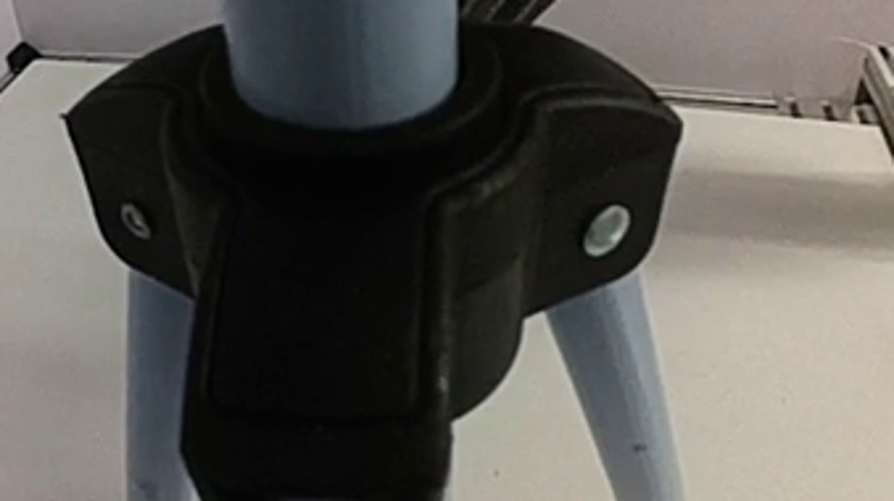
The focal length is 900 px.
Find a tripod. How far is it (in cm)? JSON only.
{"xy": [349, 183], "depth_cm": 6.8}
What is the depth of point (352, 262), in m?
0.07
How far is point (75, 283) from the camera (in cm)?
52.4
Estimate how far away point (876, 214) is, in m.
0.52
